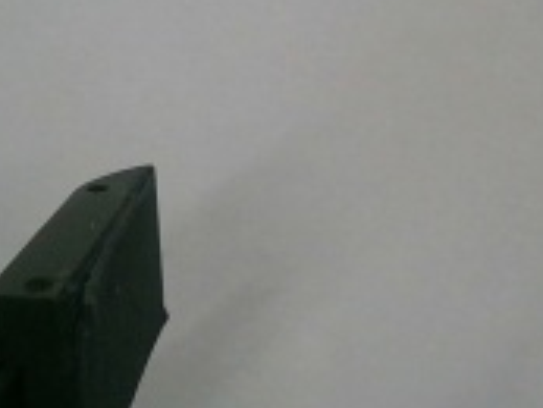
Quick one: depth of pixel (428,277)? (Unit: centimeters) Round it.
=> Pixel (428,277) lies at roughly 18 cm from the camera.
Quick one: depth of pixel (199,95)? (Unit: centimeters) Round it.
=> Pixel (199,95) lies at roughly 18 cm from the camera.
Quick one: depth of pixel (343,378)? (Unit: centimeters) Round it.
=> Pixel (343,378) lies at roughly 16 cm from the camera.
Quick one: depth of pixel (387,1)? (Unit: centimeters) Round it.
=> Pixel (387,1) lies at roughly 22 cm from the camera.
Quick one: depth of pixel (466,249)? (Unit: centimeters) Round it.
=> Pixel (466,249) lies at roughly 19 cm from the camera.
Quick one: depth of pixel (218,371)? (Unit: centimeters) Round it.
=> Pixel (218,371) lies at roughly 15 cm from the camera.
